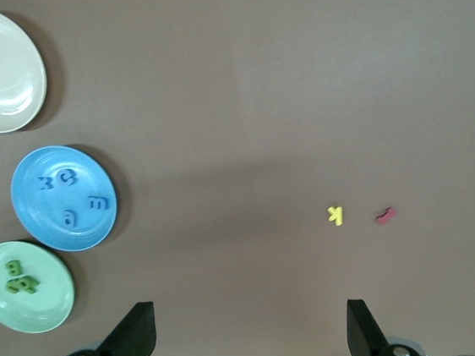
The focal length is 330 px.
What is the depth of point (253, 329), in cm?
65.0
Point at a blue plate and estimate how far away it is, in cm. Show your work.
Pixel: (62, 192)
Endpoints: (24, 158), (103, 238)
Apparent span = sqrt((103 - 24)^2 + (238 - 158)^2) = 112 px
Actual span: about 19.8 cm
Depth = focal length * actual span / apparent span = 330 * 19.8 / 112 = 58.3 cm
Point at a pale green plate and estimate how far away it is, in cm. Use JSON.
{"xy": [40, 312], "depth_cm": 66.8}
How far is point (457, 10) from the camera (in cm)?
49.1
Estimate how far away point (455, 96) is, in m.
0.520
